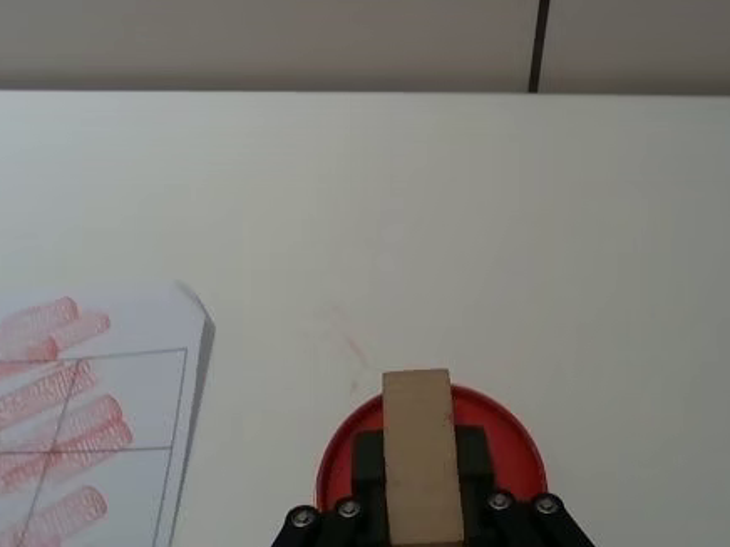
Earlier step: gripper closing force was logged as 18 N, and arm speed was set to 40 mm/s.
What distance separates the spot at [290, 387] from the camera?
21.9 centimetres
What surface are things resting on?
A plain white tabletop
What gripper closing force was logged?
18 N
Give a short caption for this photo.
Gripper holding a block over a red dish
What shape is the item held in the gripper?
A rectangular block
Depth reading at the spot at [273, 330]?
23.2 centimetres
